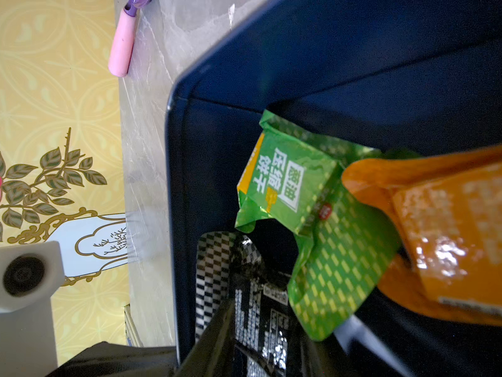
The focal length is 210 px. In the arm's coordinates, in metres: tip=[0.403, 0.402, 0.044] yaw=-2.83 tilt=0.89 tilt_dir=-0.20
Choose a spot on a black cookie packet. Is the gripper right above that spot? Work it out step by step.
Black cookie packet: at (259, 320)
Spot straight below the gripper: (263, 310)
Offset right in the picture ≈ 0.002 m
Offset up in the picture ≈ -0.003 m
Picture right, in the arm's axes = (cos(yaw), sin(yaw)) = (cos(-2.83), sin(-2.83)) = (-0.952, -0.307)
Picture up, in the arm's axes = (-sin(yaw), cos(yaw)) = (0.307, -0.952)
Move = offset right × picture right + offset up × picture up = 0.002 × (-0.952, -0.307) + (-0.003) × (0.307, -0.952) = (-0.003, 0.002) m
Goal = tip + move = (0.403, 0.402) + (-0.003, 0.002) = (0.400, 0.404) m
Length of the move = √((-0.003)² + 0.002²) = 0.004 m
Lined up (within 0.02 m)? 0.004 < 0.02, so yes
